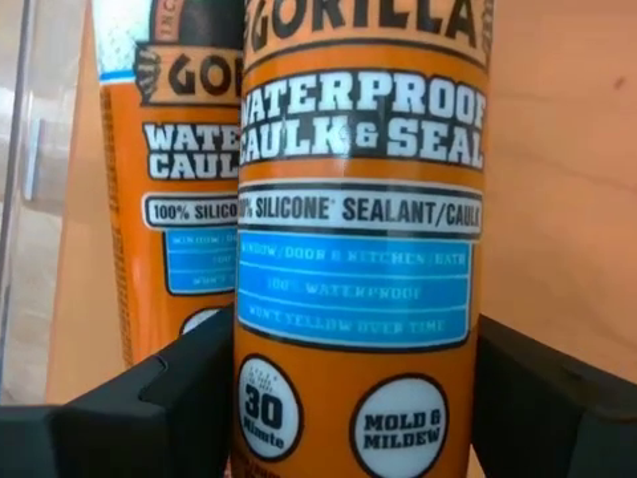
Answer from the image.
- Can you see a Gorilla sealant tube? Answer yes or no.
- yes
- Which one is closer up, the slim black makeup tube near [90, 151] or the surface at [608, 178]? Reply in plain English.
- I can't spot any slim black makeup tube.
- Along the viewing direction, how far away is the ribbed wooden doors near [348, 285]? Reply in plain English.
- I can't see the ribbed wooden doors here.
